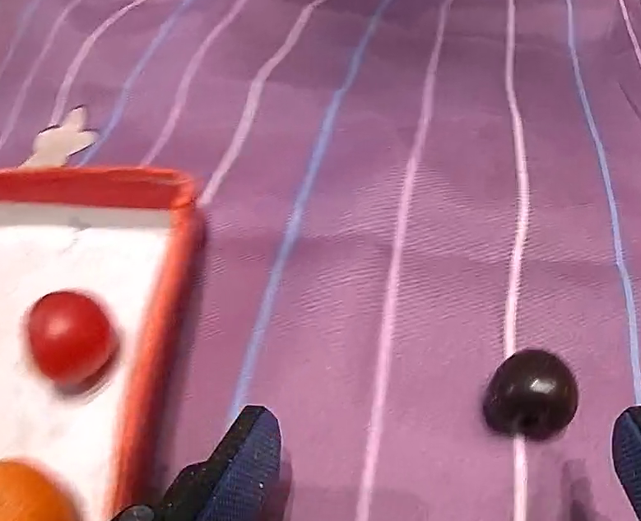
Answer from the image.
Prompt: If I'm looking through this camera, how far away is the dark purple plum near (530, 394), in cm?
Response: Roughly 12.9 centimetres from the viewpoint.

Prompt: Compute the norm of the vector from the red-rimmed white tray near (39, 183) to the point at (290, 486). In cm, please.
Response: Best guess: 16.4 centimetres.

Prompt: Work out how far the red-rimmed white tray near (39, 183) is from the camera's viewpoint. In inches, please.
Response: It's about 7.8 inches away.

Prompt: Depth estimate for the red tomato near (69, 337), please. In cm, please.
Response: It's 15.0 centimetres away.

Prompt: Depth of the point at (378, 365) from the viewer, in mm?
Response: It's roughly 159 millimetres from the lens.

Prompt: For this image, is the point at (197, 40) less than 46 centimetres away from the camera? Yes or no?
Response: Yes

